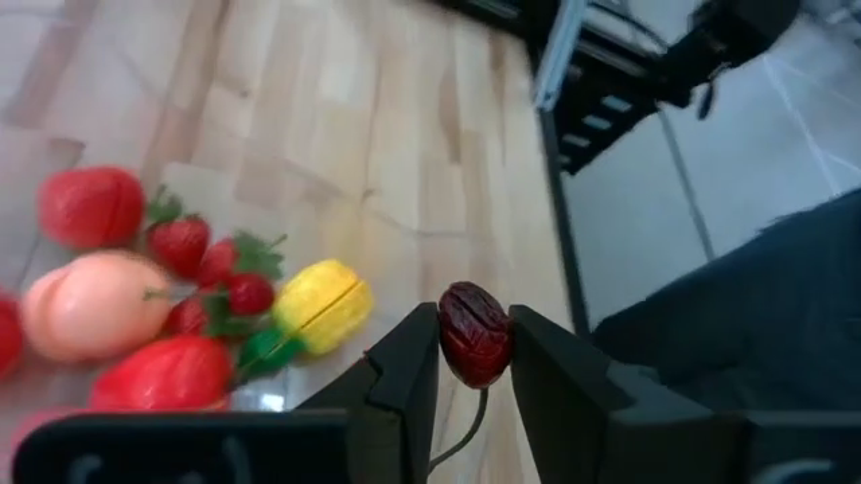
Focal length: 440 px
Question: A robot ignoring depth compares the image sizes of the dark red cherry @ <474, 334> and the yellow fruit @ <323, 303>. Would it overestimate or underestimate the true size of the yellow fruit @ <323, 303> relative to the dark red cherry @ <474, 334>?
(1) overestimate
(2) underestimate
Answer: 2

Question: Of the yellow fruit @ <323, 303> or the dark red cherry @ <474, 334>, which would a left-moving sweep hit last?
(1) the yellow fruit
(2) the dark red cherry
Answer: 1

Question: If I tell a helper to swap the yellow fruit @ <323, 303> with the dark red cherry @ <474, 334>, in which direction would they carry the dark red cherry @ <474, 334> across the image, left or right?
(1) right
(2) left
Answer: 2

